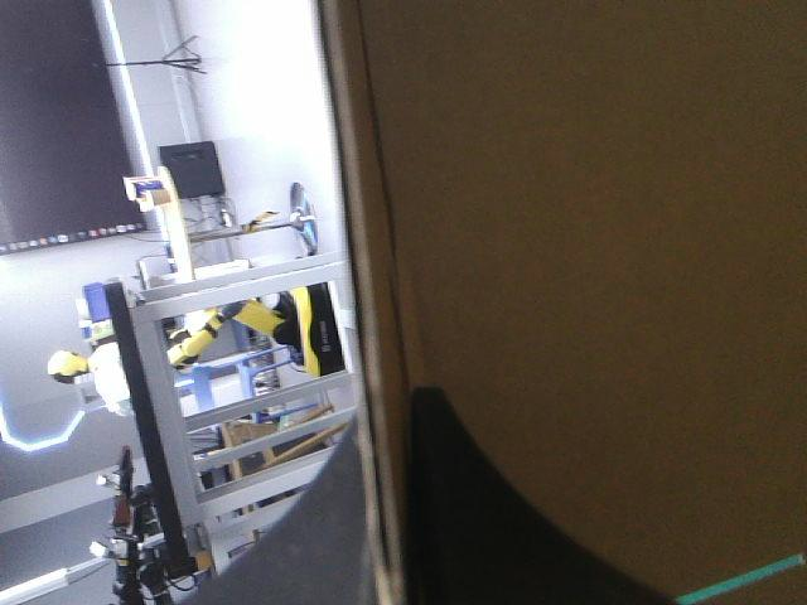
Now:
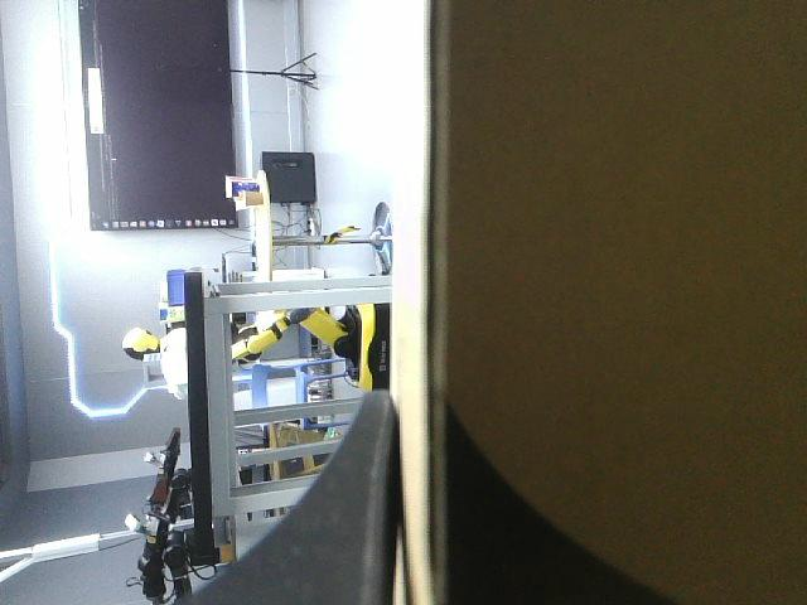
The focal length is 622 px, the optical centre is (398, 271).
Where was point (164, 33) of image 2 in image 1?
[26, 35]
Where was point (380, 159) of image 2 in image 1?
[285, 136]
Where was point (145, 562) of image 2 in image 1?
[121, 586]
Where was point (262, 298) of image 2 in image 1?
[190, 298]
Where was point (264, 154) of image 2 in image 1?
[161, 149]
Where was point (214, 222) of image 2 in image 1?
[121, 228]
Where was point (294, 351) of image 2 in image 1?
[232, 347]
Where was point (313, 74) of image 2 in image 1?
[197, 59]
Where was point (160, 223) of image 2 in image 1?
[63, 238]
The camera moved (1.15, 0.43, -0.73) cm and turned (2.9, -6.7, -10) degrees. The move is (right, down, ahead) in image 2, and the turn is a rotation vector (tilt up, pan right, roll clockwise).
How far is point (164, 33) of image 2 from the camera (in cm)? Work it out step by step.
Match in image 1: (26, 35)
Lens distortion: small
Without the rotation = (26, 35) rotated by (-2.9, 6.7, 10) degrees = (164, 32)
Shift in y = 32 - 33 = -1 px, too small to triangulate
Depth by eye ≈ 513.2 cm
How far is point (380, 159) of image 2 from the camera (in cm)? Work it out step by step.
Match in image 1: (285, 136)
Lens distortion: small
Without the rotation = (285, 136) rotated by (-2.9, 6.7, 10) degrees = (381, 159)
Shift in x = 381 - 380 = 1 px, too small to triangulate
Depth by eye ≈ 415.2 cm
